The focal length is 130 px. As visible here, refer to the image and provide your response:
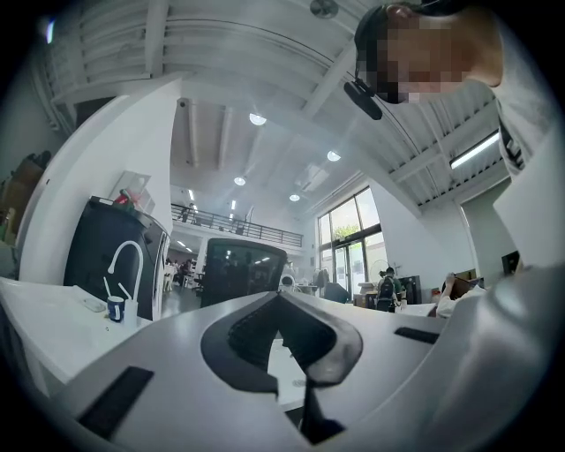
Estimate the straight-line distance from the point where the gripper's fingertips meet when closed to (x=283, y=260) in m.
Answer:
0.725

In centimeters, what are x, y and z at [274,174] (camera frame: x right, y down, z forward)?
(-27.7, -224.7, 540.0)

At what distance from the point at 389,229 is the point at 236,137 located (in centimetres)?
602.2

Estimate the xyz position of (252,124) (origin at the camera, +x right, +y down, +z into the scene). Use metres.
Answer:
(-0.919, -3.437, 3.722)

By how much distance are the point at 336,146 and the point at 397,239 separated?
11.281 ft

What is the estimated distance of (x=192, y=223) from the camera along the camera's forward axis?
527.9cm

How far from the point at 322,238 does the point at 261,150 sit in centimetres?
478.5

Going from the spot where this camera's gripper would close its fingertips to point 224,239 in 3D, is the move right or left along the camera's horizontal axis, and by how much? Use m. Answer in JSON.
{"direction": "left", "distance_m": 0.323}

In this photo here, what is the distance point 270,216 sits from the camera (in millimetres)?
6771

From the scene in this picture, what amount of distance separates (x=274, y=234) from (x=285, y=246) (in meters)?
0.815

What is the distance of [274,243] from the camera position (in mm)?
6427

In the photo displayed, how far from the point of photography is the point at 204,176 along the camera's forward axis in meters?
5.399

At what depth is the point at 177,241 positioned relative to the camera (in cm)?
500.0

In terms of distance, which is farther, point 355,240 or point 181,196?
point 181,196

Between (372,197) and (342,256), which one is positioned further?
(342,256)

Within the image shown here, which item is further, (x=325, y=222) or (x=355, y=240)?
(x=325, y=222)

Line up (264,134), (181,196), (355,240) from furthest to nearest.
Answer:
(181,196) > (355,240) > (264,134)

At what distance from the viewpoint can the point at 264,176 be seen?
5.520m

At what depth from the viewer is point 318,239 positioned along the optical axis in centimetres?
643.8

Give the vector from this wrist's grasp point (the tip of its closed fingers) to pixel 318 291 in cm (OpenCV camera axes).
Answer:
(137.9, 233.2, 442.9)

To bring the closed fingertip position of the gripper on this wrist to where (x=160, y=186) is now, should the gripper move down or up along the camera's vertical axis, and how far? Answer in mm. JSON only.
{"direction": "up", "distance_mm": 904}

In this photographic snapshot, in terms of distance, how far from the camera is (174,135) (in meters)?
3.718

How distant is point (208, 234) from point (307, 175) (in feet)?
15.890

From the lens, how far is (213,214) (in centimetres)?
577.0

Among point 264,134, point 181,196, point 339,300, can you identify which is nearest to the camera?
point 339,300

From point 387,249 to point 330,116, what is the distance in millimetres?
3894

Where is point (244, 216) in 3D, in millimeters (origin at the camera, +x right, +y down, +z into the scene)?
(-1783, -518, 6347)
